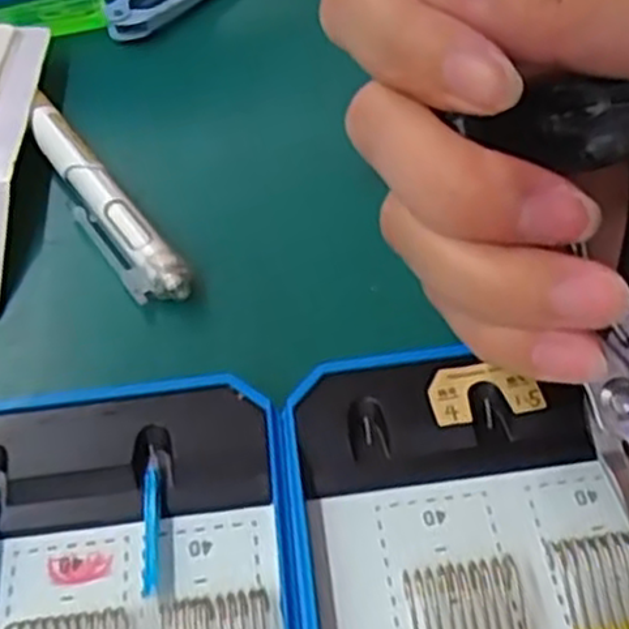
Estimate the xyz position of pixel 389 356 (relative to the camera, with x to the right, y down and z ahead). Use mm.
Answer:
(17, 9, 201)

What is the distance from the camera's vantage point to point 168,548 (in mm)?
183

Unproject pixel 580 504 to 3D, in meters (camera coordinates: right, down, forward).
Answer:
(0.053, 0.037, 0.184)

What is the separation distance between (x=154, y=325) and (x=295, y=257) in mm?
41

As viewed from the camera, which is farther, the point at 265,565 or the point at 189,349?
the point at 189,349

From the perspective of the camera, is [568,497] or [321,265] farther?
[321,265]

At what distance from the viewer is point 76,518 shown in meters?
0.187

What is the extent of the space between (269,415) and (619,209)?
0.275 ft

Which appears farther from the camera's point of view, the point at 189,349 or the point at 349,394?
the point at 189,349

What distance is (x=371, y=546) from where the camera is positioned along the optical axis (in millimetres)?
182

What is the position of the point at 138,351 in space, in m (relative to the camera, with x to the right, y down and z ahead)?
(-0.044, 0.009, 0.226)

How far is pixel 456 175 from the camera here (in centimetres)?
15.2

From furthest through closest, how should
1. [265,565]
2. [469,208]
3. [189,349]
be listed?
1. [189,349]
2. [265,565]
3. [469,208]

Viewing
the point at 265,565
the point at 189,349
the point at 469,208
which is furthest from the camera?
the point at 189,349

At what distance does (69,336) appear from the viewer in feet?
0.755

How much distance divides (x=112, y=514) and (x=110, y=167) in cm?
11.0

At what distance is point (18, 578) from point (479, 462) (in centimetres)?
9.5

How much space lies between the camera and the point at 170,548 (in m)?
0.183

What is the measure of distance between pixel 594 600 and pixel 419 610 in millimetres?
32

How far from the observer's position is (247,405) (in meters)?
0.196

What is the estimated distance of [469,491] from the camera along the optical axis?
187mm

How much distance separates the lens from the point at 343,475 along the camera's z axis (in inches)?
7.46

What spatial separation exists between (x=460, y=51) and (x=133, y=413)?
0.342 ft
